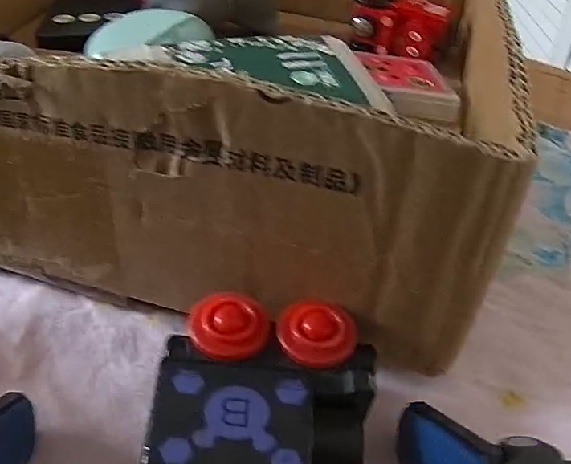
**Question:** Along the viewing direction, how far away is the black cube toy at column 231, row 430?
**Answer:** 0.121 m

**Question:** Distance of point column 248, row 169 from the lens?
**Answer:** 0.132 m

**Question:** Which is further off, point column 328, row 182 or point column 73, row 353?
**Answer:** Point column 73, row 353

